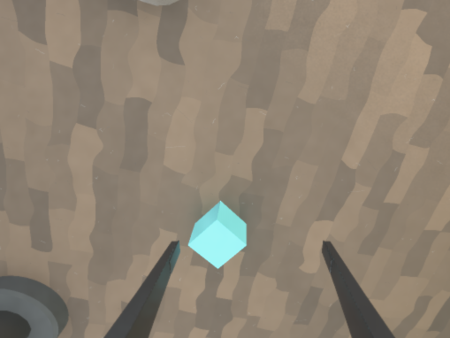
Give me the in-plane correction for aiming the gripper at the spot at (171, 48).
Left: 5.8 centimeters / up: 12.7 centimeters.
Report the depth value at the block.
22.2 centimeters.
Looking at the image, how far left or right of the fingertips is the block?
Left: 2.8 centimeters.
